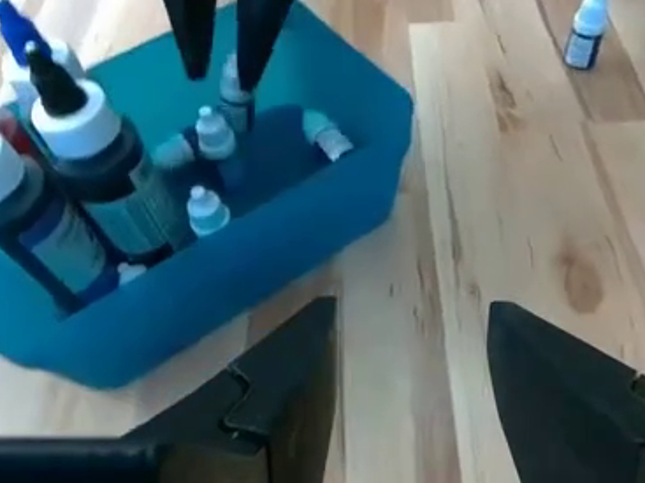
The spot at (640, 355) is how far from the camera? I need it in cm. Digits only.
22.8
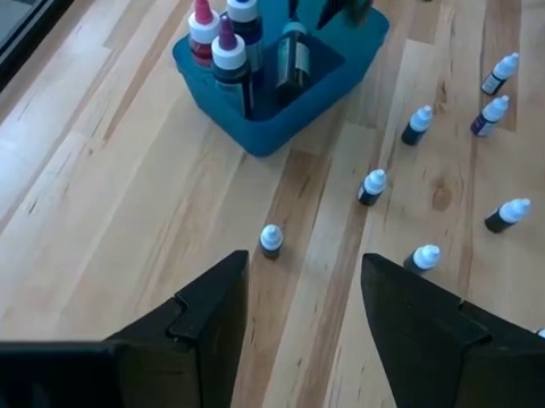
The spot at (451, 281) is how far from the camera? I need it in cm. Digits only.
31.3
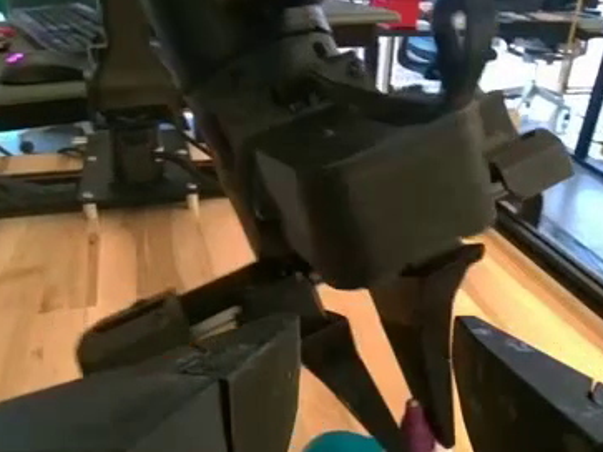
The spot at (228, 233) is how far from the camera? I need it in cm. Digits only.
56.1
